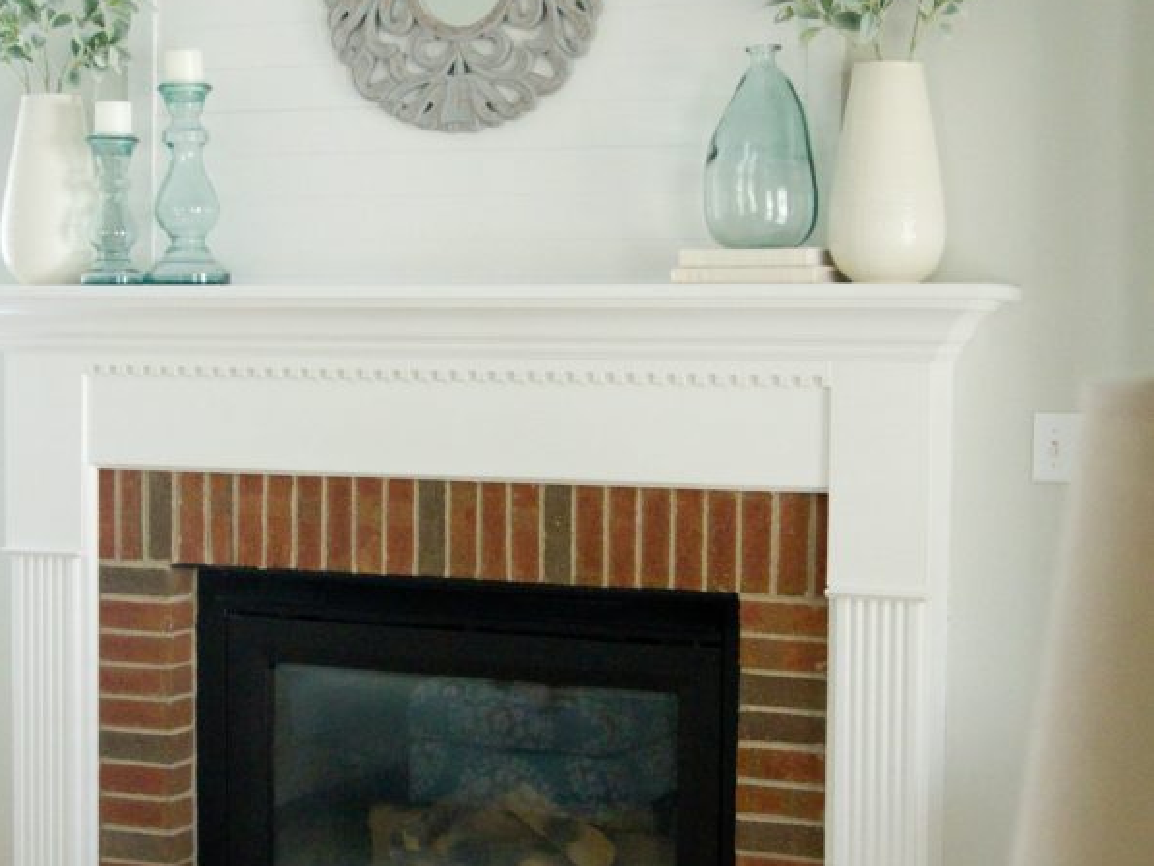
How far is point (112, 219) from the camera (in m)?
4.035
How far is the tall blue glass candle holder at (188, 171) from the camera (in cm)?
396.9
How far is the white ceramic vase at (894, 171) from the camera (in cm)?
349.2
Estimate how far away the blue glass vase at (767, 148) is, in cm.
357.8
